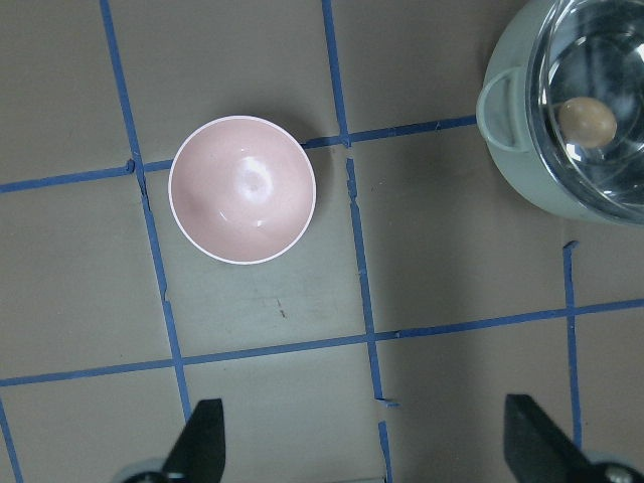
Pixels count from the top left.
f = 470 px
Find the gripper displacement, left-right and up-down in the camera view, that aligns it with the pink bowl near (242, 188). Answer: left: 10.7 cm, up: 8.0 cm
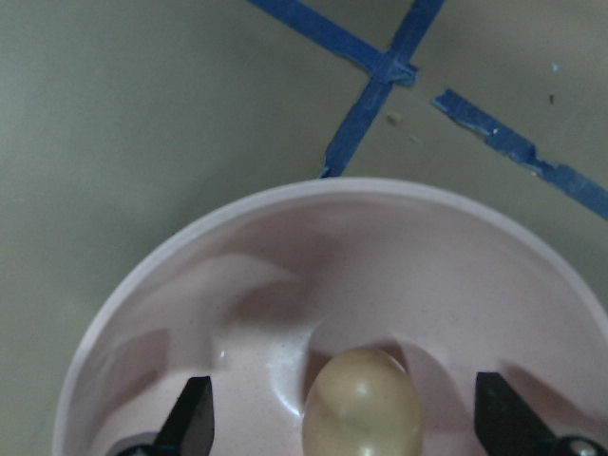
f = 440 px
Find the gripper displacement, left-right and up-down in the camera view, that aligns it with the pink bowl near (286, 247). Answer: left: 1.9 cm, up: 5.2 cm
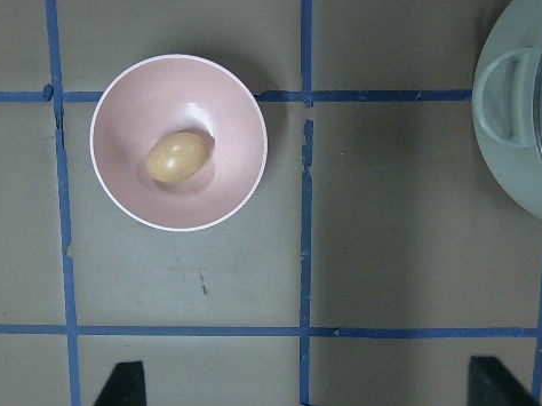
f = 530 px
Find the gripper displacement, left-right and up-down in the camera view, that aligns it with the egg. Answer: left: 8.8 cm, up: 4.9 cm
